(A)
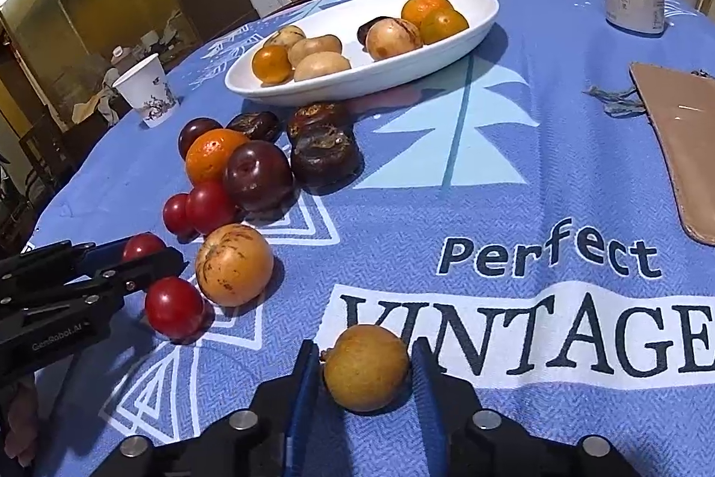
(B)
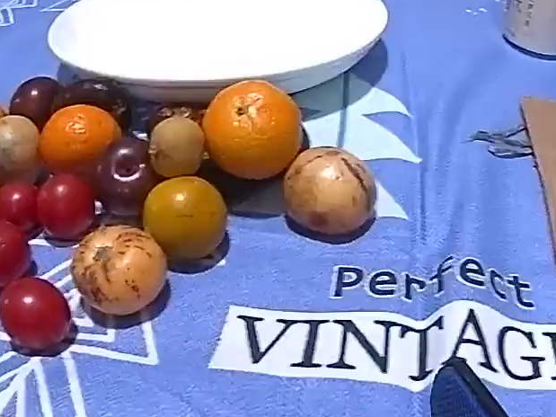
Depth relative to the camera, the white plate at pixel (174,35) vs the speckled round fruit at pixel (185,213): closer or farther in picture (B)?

Farther

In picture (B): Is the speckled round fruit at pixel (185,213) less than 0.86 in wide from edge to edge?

No

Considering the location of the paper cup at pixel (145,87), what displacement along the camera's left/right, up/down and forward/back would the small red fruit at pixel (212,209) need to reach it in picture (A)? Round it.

Left: 7 in, up: 7 in and forward: 7 in

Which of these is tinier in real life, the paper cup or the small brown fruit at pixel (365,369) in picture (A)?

The small brown fruit

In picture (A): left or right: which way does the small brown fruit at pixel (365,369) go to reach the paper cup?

Left

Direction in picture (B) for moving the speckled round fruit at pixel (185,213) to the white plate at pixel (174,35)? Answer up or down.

Up

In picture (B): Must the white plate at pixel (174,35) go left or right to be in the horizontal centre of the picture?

Right

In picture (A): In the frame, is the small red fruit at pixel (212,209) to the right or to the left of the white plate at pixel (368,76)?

Left

